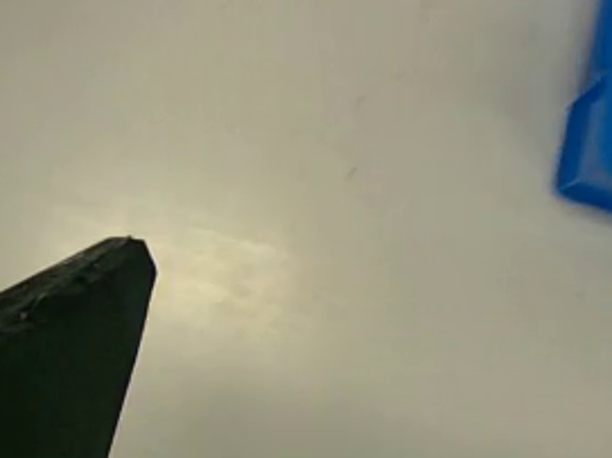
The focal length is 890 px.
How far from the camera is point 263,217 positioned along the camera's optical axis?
1.543 feet

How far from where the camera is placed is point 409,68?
1.593 feet

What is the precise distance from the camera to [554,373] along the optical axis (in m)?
0.467

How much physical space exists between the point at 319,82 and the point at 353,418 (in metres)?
0.178

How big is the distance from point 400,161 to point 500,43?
0.298ft

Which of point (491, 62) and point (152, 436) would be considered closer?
point (152, 436)

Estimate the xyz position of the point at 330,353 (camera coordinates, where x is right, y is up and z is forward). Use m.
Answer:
(0.014, -0.063, 0.463)

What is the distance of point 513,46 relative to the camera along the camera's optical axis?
49.0 cm

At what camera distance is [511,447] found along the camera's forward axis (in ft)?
1.513

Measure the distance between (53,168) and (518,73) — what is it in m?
0.254

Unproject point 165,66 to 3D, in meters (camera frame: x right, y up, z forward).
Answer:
(-0.073, 0.087, 0.478)

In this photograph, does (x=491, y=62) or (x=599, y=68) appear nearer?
(x=599, y=68)

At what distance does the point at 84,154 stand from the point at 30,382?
1.213 feet

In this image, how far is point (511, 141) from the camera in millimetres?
483

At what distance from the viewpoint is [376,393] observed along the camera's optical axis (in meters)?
0.462

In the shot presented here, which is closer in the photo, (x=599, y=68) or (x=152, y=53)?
(x=599, y=68)

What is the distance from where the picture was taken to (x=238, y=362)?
0.460 m

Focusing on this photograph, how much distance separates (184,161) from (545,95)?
0.664ft

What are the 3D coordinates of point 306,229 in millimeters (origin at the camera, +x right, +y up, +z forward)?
(1, 0, 471)

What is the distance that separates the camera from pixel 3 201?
465 mm

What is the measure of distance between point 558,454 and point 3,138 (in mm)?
330
